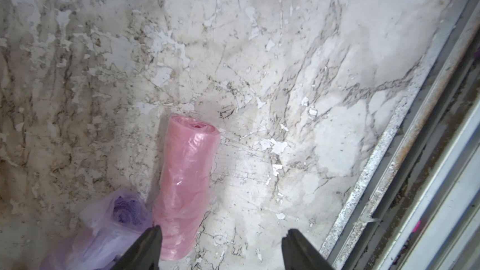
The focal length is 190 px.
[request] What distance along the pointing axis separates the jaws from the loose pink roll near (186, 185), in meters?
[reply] 0.035 meters
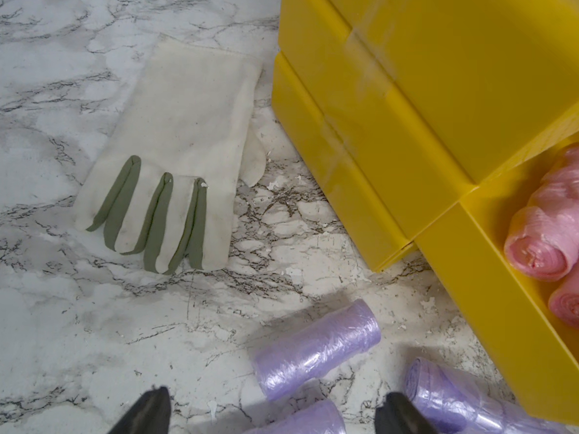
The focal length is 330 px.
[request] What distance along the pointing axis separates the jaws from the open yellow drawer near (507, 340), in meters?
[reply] 0.082 meters
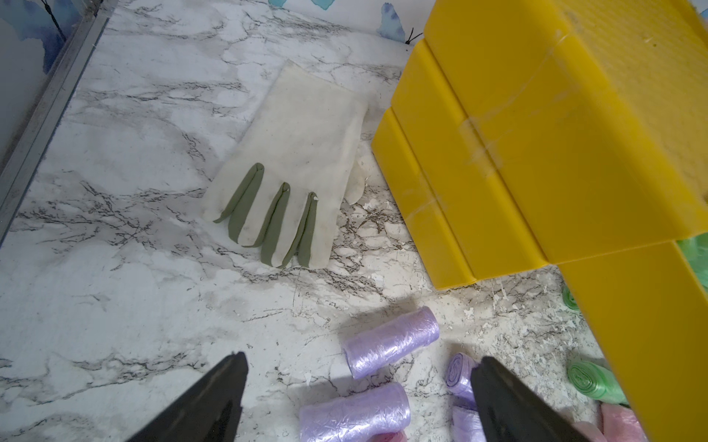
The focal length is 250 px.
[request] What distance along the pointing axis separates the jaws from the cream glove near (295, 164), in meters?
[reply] 0.243 meters
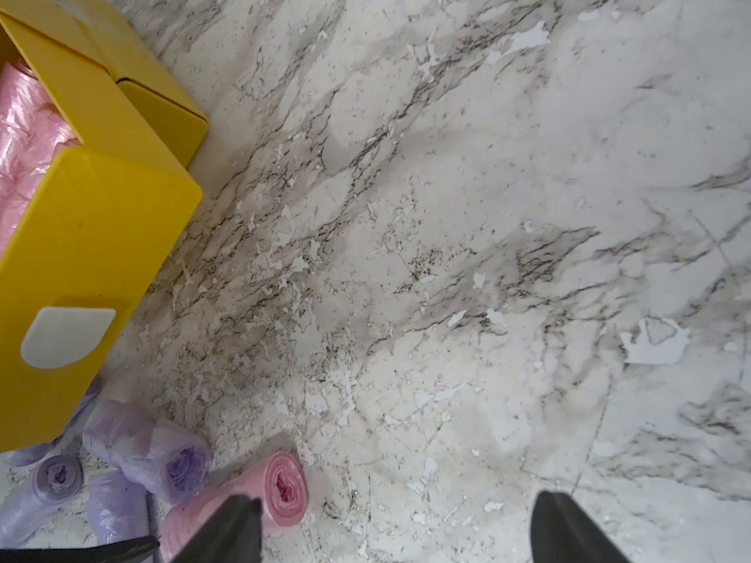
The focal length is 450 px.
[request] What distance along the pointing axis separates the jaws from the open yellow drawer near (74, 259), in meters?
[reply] 0.120 meters
